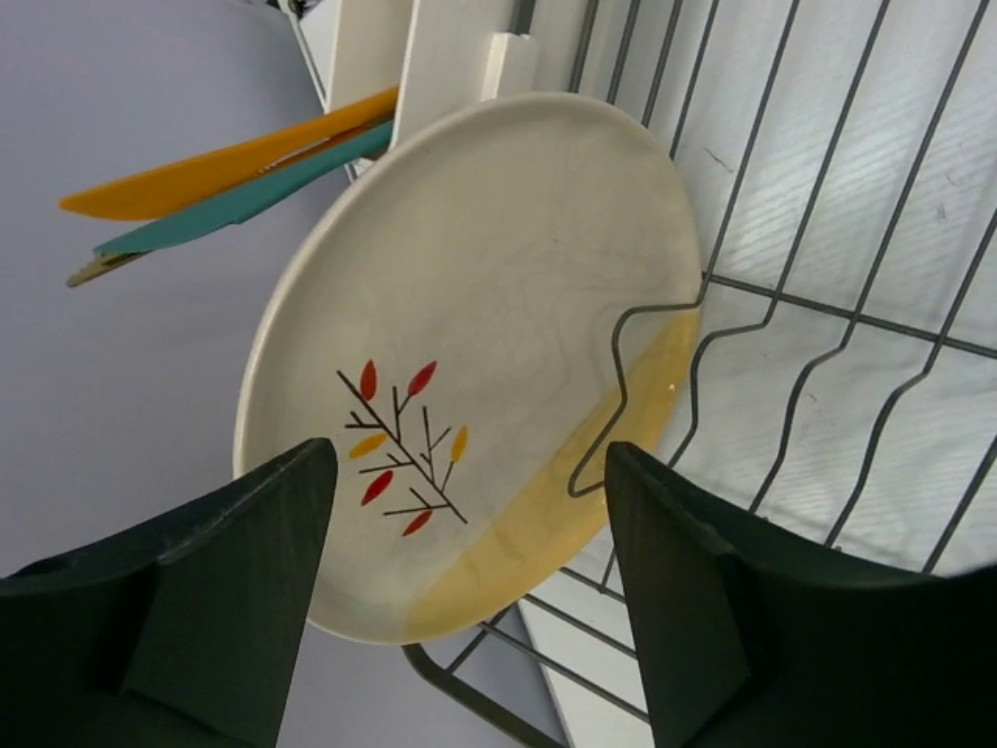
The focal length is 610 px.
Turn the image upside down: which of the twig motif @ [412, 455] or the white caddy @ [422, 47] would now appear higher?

The twig motif

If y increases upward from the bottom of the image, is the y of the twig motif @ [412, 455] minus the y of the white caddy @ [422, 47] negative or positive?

Negative

